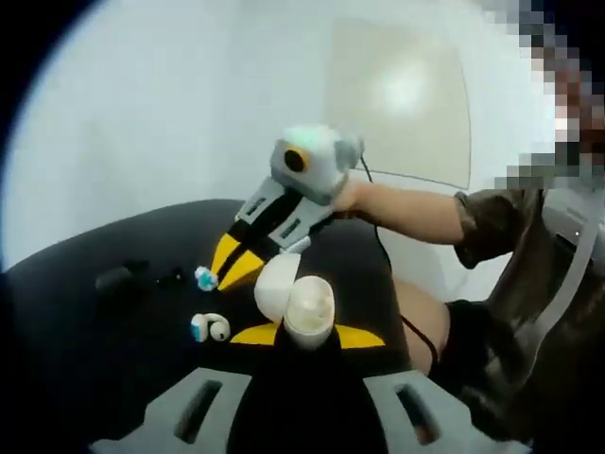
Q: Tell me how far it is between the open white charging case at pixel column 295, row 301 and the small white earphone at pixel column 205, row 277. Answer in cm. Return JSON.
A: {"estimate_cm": 10.4}
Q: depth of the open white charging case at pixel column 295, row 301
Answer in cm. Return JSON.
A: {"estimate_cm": 9.4}
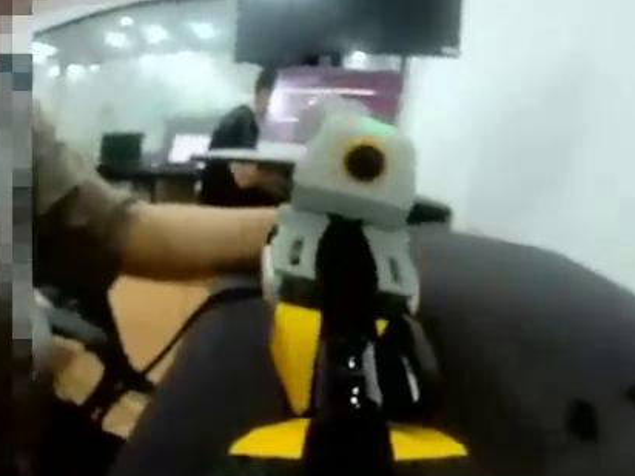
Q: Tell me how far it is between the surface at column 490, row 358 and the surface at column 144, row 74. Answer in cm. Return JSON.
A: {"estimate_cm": 297.1}
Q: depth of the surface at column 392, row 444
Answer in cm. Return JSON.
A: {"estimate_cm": 7.8}
